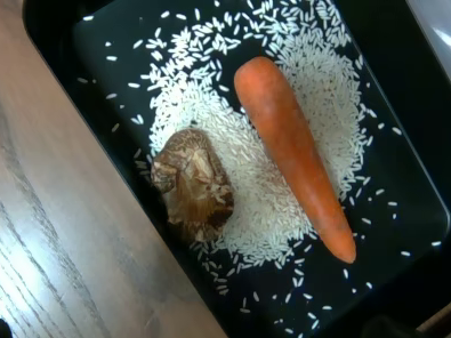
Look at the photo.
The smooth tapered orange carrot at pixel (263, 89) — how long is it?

Around 13.5 centimetres, longest side.

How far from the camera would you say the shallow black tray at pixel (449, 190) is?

About 24.9 centimetres.

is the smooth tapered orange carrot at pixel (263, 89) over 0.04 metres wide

No.

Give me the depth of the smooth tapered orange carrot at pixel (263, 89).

Around 20.9 centimetres.

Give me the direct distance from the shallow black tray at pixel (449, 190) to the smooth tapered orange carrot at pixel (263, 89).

It's about 15.1 centimetres.

